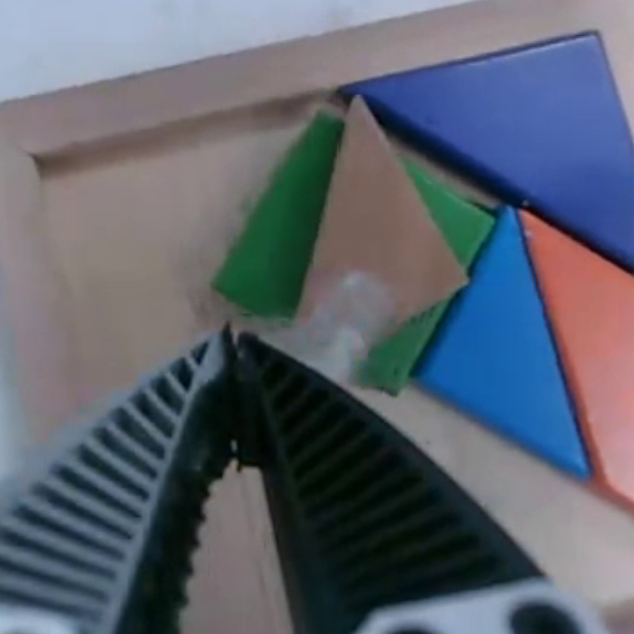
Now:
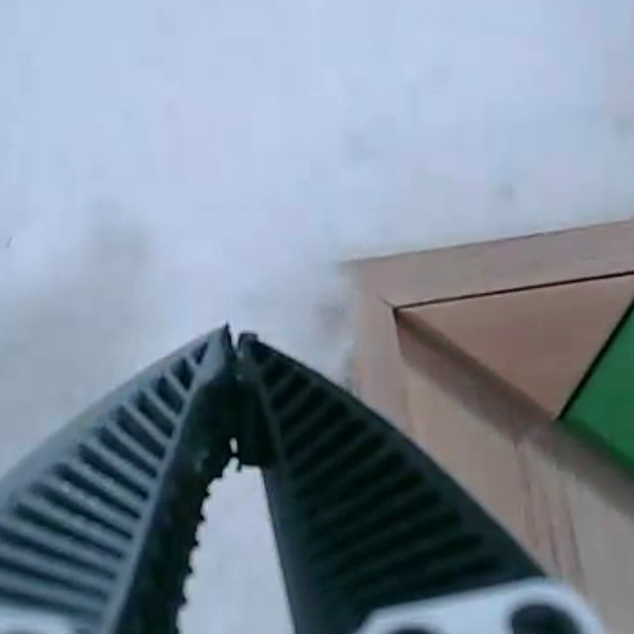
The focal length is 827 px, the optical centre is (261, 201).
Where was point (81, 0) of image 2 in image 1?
out of view
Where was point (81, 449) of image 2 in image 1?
on the gripper
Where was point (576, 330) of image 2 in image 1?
[243, 165]
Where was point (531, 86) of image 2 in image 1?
out of view
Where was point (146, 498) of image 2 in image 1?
on the gripper
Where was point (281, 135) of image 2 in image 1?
out of view
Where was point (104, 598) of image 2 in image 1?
on the gripper
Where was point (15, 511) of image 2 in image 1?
on the gripper
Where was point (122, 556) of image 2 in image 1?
on the gripper
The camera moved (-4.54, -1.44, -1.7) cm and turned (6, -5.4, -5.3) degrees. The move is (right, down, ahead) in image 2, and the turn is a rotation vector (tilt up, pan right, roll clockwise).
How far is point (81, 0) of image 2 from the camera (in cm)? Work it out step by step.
Same point in image 1: out of view, so can't triangulate
Depth ≈ 15.8 cm
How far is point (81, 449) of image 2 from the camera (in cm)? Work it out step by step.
Same point in image 1: it moves with the camera, so can't triangulate
Depth ≈ 9.5 cm
